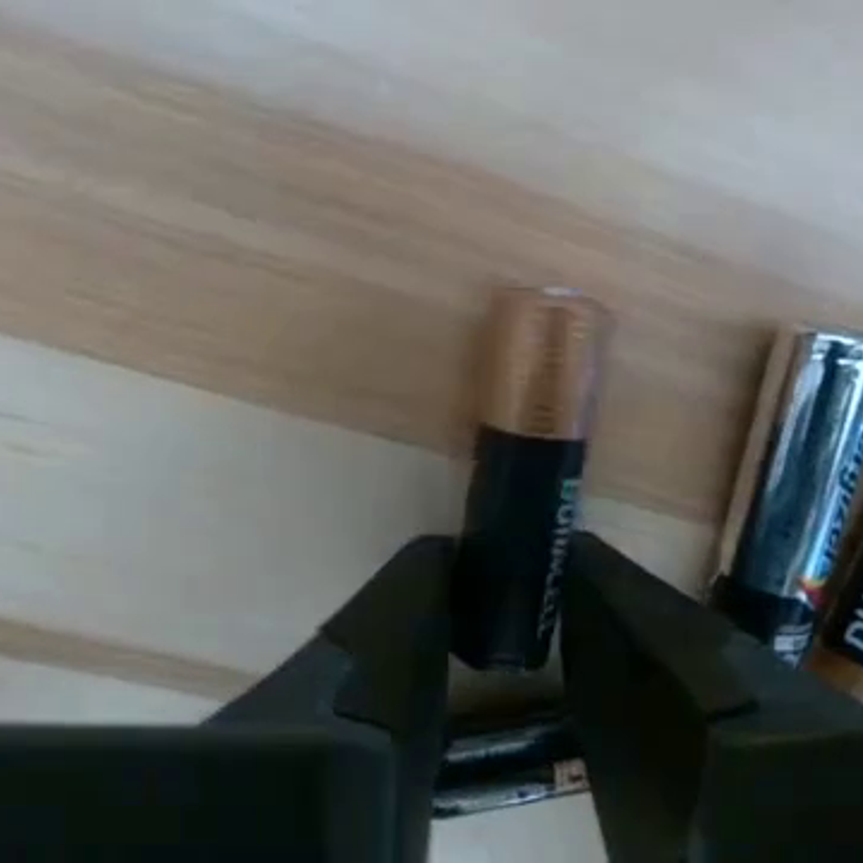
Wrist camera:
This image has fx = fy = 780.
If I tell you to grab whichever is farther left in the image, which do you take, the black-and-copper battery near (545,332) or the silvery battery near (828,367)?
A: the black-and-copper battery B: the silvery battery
A

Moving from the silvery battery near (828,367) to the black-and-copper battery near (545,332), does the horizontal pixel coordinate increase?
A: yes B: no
B

